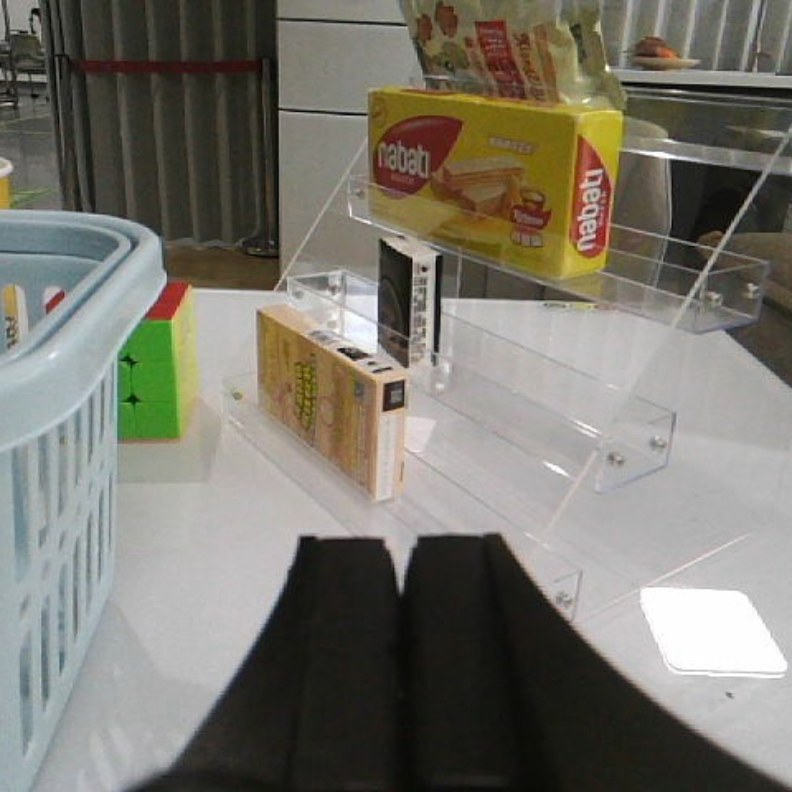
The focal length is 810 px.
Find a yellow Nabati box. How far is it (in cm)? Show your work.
Pixel: (507, 180)
Edge pixels: (481, 255), (497, 99)
Apparent span = √((497 − 481)² + (255 − 99)²) = 157 px
Physical span ≈ 9.2 cm
Distance from the camera = focal length × physical span / apparent span = 810 × 9.2 / 157 = 47.5 cm
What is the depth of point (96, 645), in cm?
38.3
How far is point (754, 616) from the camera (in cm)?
42.7
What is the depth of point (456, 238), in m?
0.526
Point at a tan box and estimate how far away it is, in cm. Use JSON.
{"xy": [337, 395], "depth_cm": 50.6}
